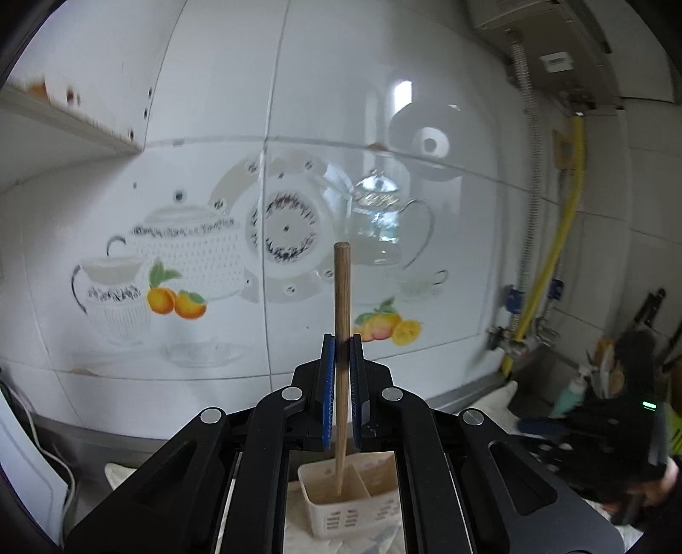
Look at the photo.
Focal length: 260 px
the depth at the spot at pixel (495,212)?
34.0 cm
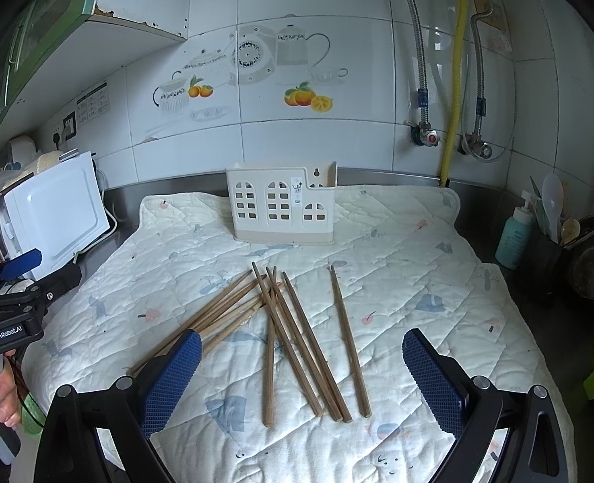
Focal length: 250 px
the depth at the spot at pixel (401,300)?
30.6 cm
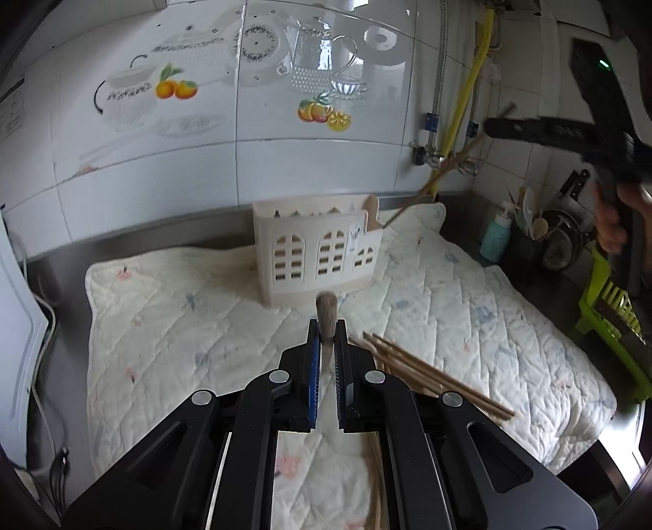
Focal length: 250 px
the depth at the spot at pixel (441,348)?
31.8 cm
